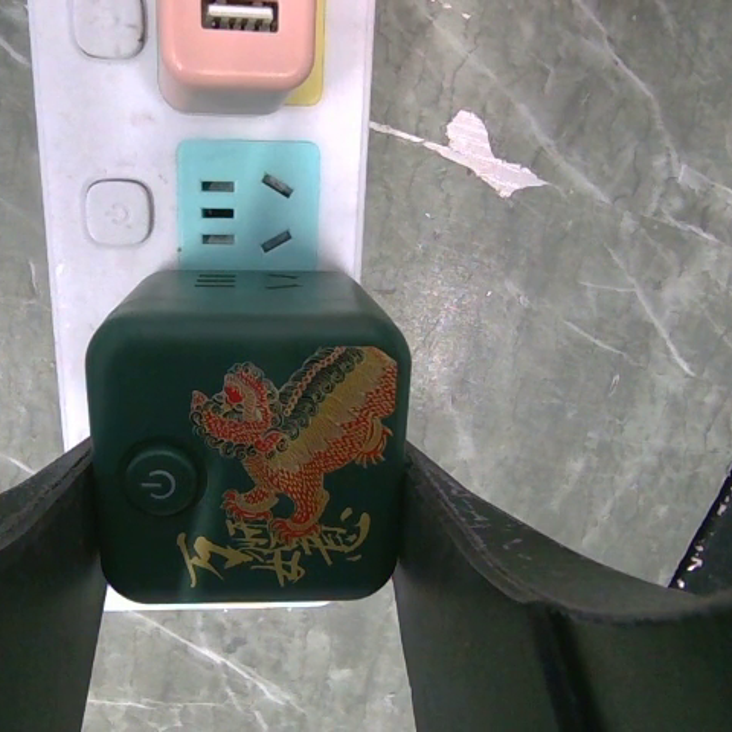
If the photo were read like a map with north at the top, which of the orange dragon at pixel (305, 427) or the power strip at pixel (112, 130) would be further south? Answer in JSON. Answer: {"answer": "the orange dragon"}
If the arm adds an item to the right end of the row formed by the power strip at pixel (112, 130) and the orange dragon at pixel (305, 427), which one does it go next to, the power strip at pixel (112, 130) or the orange dragon at pixel (305, 427)? Answer in JSON. Answer: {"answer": "the orange dragon"}
Does a band rising from the image's bottom edge touch the power strip at pixel (112, 130) before it touches the orange dragon at pixel (305, 427)? Answer in JSON. Answer: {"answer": "no"}
If the camera photo were rotated 180 degrees, which side of the power strip at pixel (112, 130) would the orange dragon at pixel (305, 427) appear on: right or left? Answer in JSON. Answer: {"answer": "left"}
